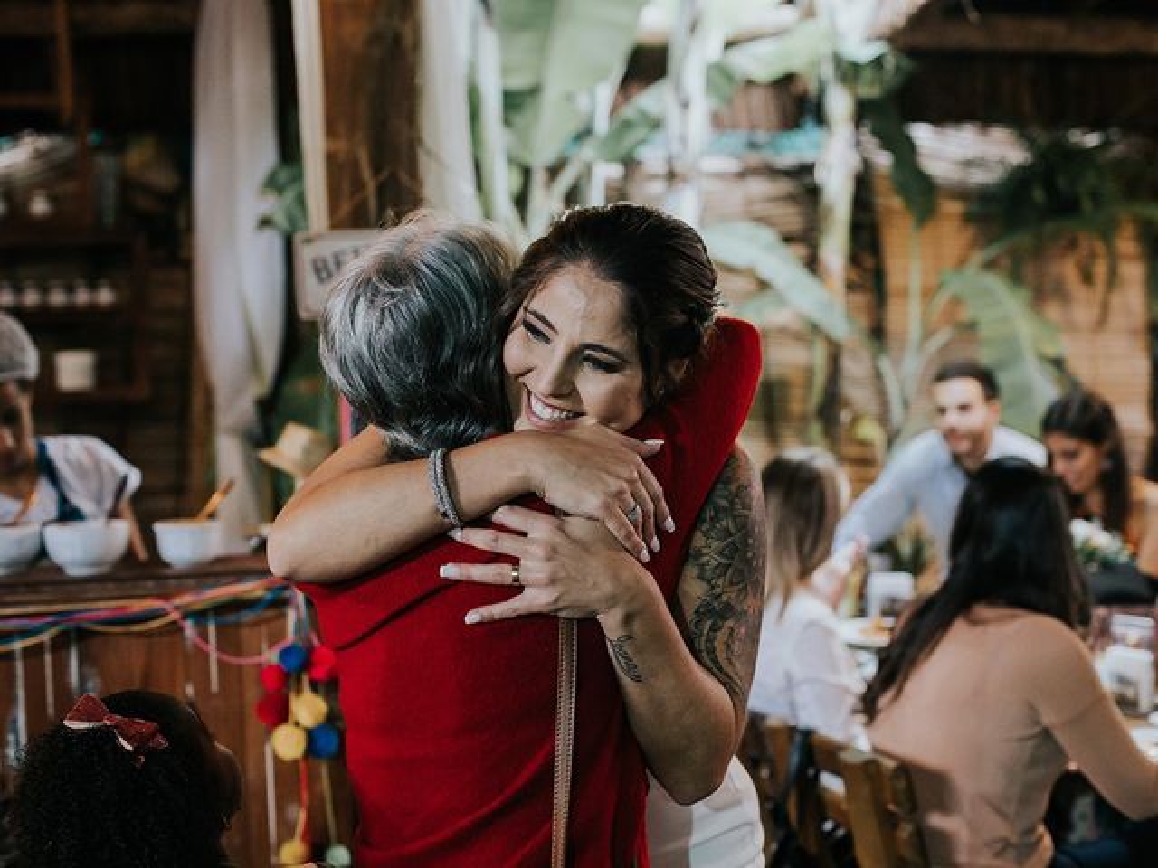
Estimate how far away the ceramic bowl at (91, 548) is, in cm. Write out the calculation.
Endpoints: (43, 545), (129, 537)
Actual span ≈ 19.0 cm
Span in the image = √((129 - 43)² + (545 - 537)²) = 86 px
Focal length ≈ 1260 px
Distance from the camera = focal length × actual span / span in the image = 1260 × 19.0 / 86 = 278.4 cm
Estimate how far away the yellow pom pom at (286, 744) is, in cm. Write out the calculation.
Endpoints: (287, 721), (287, 762)
Actual span ≈ 8.5 cm
Span in the image = 762 - 721 = 41 px
Distance from the camera = focal length × actual span / span in the image = 1260 × 8.5 / 41 = 261.2 cm
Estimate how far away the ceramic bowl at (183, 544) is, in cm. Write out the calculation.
Endpoints: (155, 543), (223, 543)
Actual span ≈ 15.1 cm
Span in the image = 223 - 155 = 68 px
Distance from the camera = focal length × actual span / span in the image = 1260 × 15.1 / 68 = 279.8 cm
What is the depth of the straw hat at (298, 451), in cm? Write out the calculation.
Endpoints: (275, 469), (316, 429)
Actual span ≈ 13.9 cm
Span in the image = √((316 - 275)² + (469 - 429)²) = 57 px
Distance from the camera = focal length × actual span / span in the image = 1260 × 13.9 / 57 = 307.3 cm
